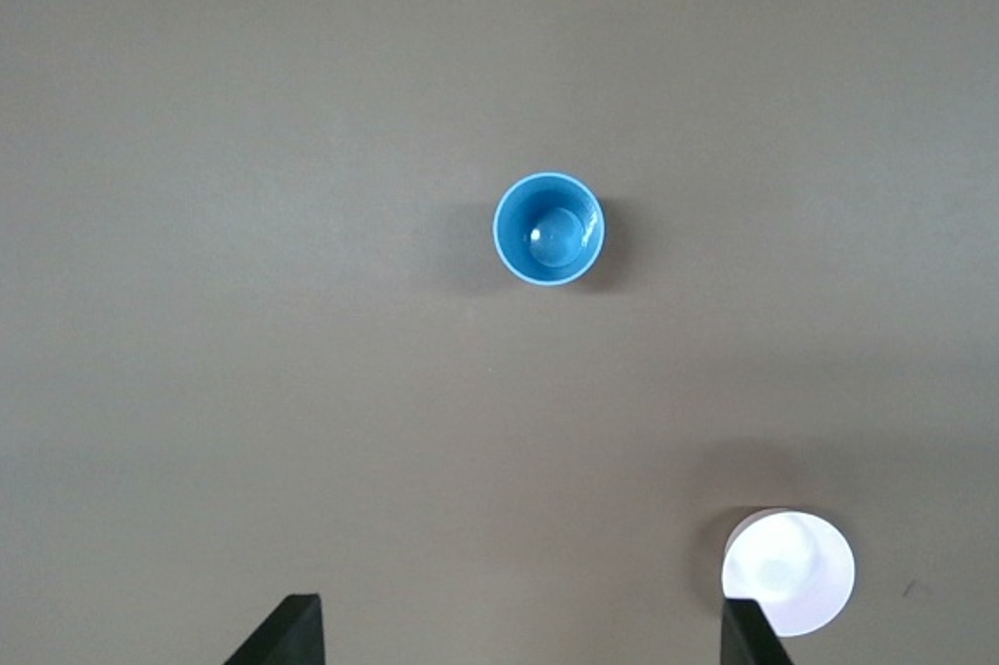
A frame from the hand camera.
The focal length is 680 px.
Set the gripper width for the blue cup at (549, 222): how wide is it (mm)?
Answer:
89 millimetres.
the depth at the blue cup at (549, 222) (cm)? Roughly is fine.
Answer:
60 centimetres.
